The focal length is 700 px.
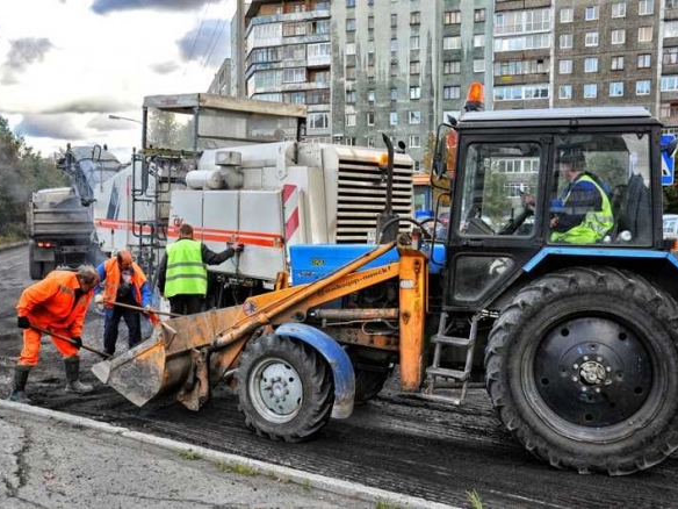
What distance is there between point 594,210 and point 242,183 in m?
5.31

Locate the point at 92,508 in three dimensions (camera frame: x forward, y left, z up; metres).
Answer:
(4.15, 1.46, -1.50)

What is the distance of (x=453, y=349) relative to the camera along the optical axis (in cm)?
546

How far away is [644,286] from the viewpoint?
182 inches

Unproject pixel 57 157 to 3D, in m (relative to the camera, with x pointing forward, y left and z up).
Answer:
(16.92, 6.81, 2.34)

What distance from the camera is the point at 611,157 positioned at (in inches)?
194

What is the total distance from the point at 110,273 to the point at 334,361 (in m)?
3.85

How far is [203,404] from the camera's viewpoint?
634cm

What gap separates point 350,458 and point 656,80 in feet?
189

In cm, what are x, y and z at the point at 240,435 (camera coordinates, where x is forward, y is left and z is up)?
(569, 79, -146)

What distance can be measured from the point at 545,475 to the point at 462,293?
138 centimetres

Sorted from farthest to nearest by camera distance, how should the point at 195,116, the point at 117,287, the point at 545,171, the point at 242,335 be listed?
the point at 195,116
the point at 117,287
the point at 242,335
the point at 545,171

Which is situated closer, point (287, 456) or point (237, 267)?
point (287, 456)

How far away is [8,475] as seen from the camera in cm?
458

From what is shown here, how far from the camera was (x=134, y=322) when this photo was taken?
8.40 metres

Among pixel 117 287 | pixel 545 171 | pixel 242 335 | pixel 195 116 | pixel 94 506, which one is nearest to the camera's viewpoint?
pixel 94 506

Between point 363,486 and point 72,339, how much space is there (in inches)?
155

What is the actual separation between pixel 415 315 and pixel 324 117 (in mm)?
60624

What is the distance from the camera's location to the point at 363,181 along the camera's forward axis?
8.66 m

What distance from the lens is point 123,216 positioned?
1202 cm

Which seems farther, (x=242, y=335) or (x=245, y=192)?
(x=245, y=192)

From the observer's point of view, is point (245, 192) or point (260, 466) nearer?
point (260, 466)

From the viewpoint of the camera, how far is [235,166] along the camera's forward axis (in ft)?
30.3
